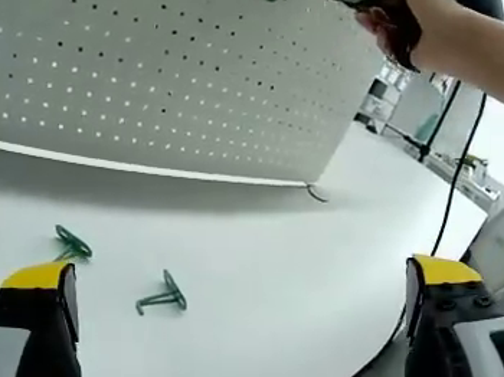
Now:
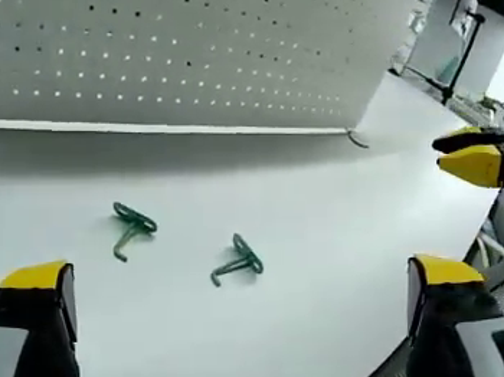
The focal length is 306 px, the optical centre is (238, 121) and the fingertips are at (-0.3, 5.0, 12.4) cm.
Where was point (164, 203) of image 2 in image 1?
[103, 231]
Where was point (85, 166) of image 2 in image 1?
[39, 189]
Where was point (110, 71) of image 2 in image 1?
[72, 105]
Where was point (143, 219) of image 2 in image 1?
[79, 243]
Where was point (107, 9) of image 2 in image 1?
[76, 48]
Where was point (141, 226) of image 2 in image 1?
[78, 250]
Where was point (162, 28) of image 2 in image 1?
[123, 71]
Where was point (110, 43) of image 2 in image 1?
[75, 80]
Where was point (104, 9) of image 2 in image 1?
[73, 48]
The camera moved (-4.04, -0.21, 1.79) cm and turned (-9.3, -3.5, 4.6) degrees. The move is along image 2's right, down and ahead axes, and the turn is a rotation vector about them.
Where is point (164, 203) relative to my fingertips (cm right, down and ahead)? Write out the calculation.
Match in image 1: (103, 231)
Lens distortion: too large to triangulate
Depth by eye ~ 29.7 cm
Right of the camera ~ -7.6 cm
Down from the camera ~ 8.3 cm
Offset = (right, down, depth) - fingertips = (-7.6, 8.3, 29.7) - (-0.3, 5.0, 12.4) = (-7.3, 3.3, 17.3) cm
If I closed now, would that point be between the fingertips? no
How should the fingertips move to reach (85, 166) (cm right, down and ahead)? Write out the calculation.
Match in image 1: (39, 189)
Lens distortion: too large to triangulate
Depth by eye ~ 29.8 cm
Right of the camera ~ -16.5 cm
Down from the camera ~ 4.8 cm
Offset = (right, down, depth) - fingertips = (-16.5, 4.8, 29.8) - (-0.3, 5.0, 12.4) = (-16.2, -0.2, 17.4) cm
If I closed now, would that point be between the fingertips? no
